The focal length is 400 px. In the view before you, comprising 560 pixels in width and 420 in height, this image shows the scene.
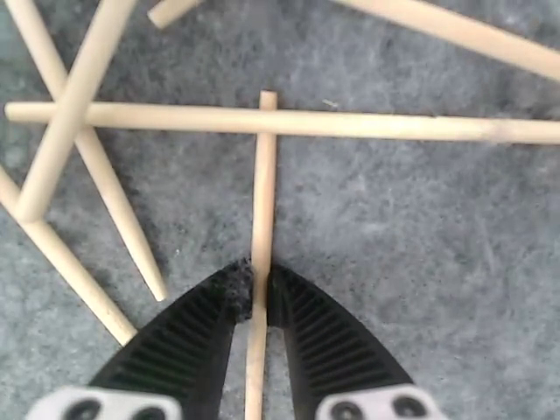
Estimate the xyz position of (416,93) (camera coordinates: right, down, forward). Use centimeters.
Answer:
(3.8, -3.2, 10.9)

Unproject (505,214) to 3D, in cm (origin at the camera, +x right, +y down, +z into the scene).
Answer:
(6.9, 0.2, 12.0)

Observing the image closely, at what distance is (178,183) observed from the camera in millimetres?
117

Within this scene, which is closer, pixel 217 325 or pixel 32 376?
pixel 217 325

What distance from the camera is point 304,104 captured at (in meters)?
0.11

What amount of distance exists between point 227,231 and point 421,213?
59 millimetres

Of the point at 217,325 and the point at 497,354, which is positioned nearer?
the point at 217,325

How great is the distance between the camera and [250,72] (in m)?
0.11

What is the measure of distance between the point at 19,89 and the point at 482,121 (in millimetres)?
127

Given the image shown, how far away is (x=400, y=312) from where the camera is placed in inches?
5.16

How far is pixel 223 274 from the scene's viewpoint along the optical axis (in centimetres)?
11.2

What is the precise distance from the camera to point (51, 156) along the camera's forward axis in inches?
4.29

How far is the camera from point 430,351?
13.6cm

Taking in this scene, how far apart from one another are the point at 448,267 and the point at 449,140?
0.132 ft

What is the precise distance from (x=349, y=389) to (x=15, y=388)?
0.12 metres

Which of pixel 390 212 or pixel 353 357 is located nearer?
pixel 353 357

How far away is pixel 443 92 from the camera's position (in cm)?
10.9

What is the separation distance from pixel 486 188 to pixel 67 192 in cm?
12.3

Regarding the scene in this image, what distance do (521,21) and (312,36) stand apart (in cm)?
5.5

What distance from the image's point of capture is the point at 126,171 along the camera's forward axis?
0.380 ft

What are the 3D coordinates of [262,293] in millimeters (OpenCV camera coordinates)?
(-4, 27, 128)
